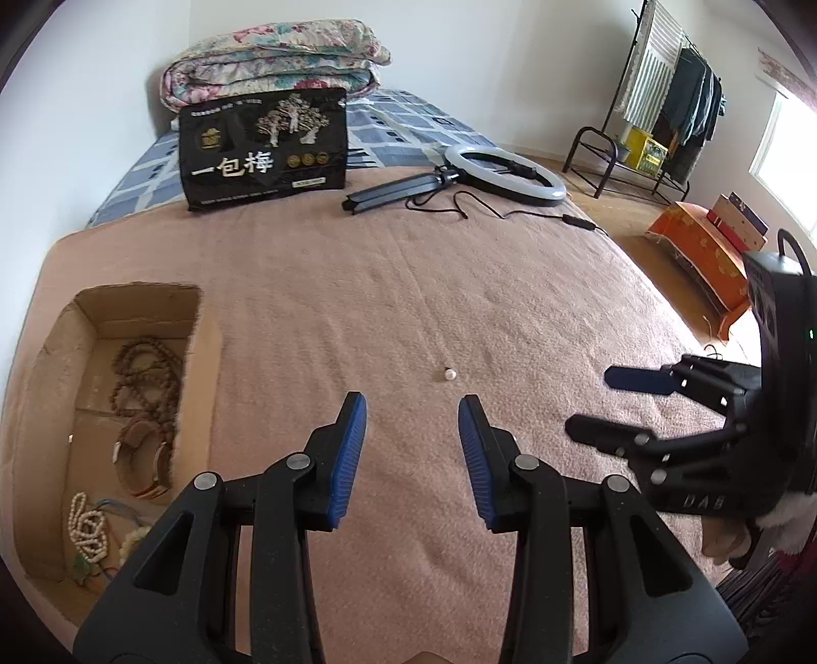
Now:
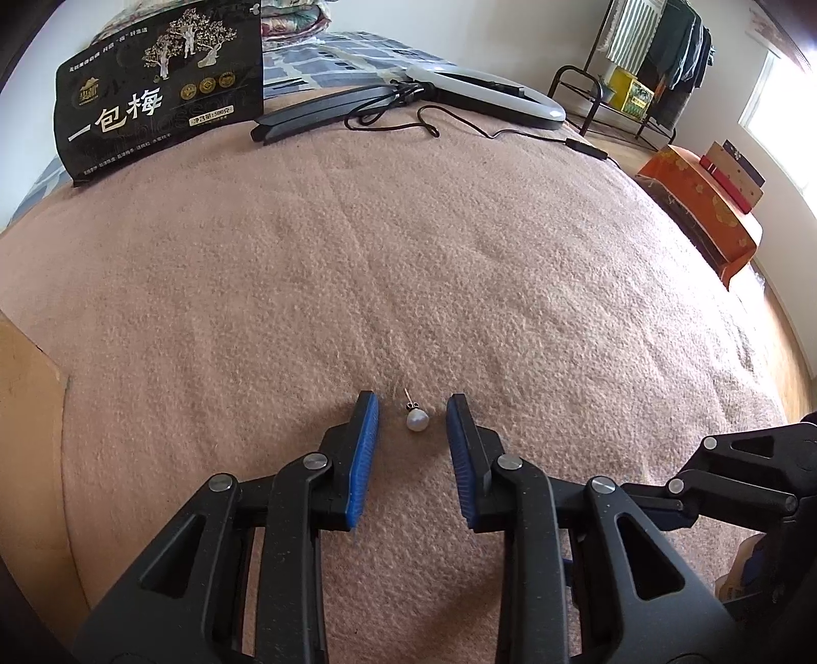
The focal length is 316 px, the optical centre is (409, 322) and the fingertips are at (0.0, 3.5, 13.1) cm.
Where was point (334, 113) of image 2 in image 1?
[398, 195]
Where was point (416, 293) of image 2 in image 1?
[450, 317]
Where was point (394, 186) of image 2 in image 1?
[438, 255]
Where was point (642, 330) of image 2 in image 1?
[587, 349]
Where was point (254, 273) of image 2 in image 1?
[362, 299]
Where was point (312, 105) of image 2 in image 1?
[384, 189]
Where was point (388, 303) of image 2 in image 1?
[435, 321]
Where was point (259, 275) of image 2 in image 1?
[366, 300]
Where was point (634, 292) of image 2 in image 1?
[586, 326]
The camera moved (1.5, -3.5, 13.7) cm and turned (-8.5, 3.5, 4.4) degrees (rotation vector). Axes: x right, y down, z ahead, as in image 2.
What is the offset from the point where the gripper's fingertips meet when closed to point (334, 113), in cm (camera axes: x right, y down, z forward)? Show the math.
Same point in image 1: (398, 195)
Lens distortion: too large to triangulate
Estimated depth ≈ 23.8 cm
Right of the camera ≈ -6.9 cm
Down from the camera ≈ -19.2 cm
From the fingertips = (right, down, depth) − fingertips = (-6.9, -19.2, 23.8) − (0.0, 3.5, 13.1) = (-6.9, -22.7, 10.7) cm
Would closing now pinch that exact spot? no
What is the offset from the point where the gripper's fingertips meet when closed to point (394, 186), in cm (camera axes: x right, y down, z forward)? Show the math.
Same point in image 1: (438, 255)
Lens distortion: too large to triangulate
Estimated depth ≈ 20.0 cm
Right of the camera ≈ -1.0 cm
Down from the camera ≈ -9.2 cm
From the fingertips = (right, down, depth) − fingertips = (-1.0, -9.2, 20.0) − (0.0, 3.5, 13.1) = (-1.0, -12.7, 6.9) cm
Would closing now pinch that exact spot? no
